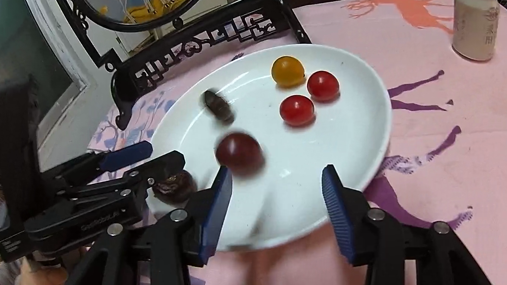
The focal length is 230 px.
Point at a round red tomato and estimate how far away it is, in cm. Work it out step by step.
Location: (297, 110)
Endpoints: (279, 110), (314, 110)
Apparent size = 314 - 279 = 35 px
Real size ≈ 3.2 cm
Distance = focal length × real size / apparent size = 230 × 3.2 / 35 = 21.0 cm
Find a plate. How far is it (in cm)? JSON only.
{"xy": [278, 205], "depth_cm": 17.1}
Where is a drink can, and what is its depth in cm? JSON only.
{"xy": [465, 41], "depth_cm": 20.3}
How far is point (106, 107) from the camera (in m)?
1.042
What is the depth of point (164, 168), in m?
0.156
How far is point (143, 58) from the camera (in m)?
0.376
